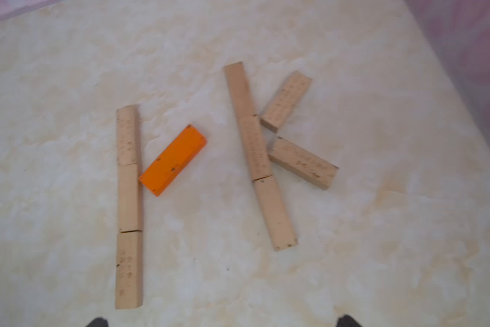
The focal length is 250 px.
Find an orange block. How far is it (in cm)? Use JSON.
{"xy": [173, 160], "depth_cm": 29.7}
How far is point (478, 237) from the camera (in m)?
0.26
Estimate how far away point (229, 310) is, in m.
0.26
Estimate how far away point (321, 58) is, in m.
0.33
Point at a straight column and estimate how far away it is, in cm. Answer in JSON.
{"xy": [129, 206], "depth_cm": 28.8}
